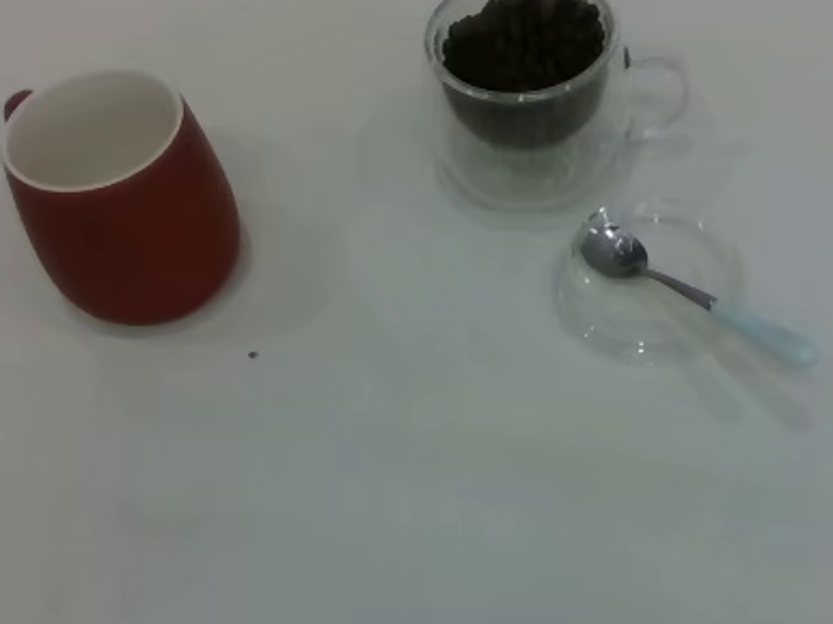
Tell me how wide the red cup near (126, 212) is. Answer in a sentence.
The estimated width of the red cup near (126, 212) is 8.9cm.
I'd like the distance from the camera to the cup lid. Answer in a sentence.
The cup lid appears at a camera distance of 58.4cm.
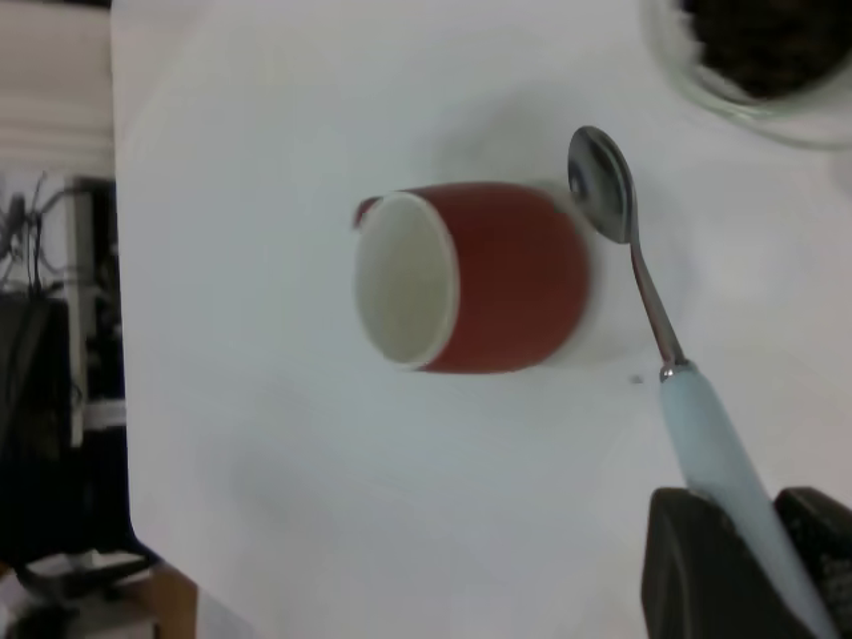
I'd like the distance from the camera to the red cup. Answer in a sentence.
The red cup appears at a camera distance of 34.2cm.
